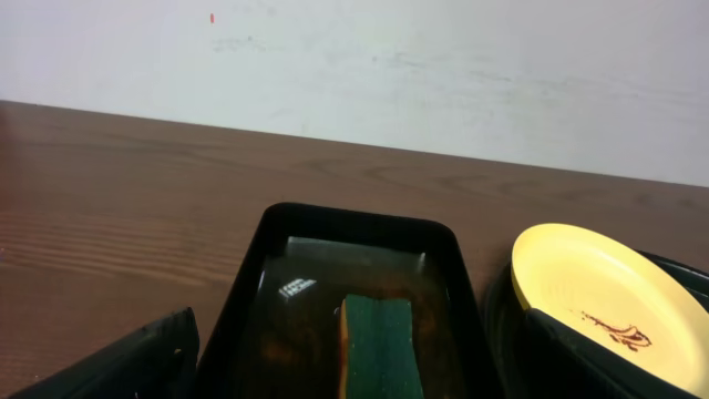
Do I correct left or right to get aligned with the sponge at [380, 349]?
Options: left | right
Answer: right
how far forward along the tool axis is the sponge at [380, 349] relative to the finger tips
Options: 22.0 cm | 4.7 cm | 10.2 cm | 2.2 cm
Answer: 10.2 cm
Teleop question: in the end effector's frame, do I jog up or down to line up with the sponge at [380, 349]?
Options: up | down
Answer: down
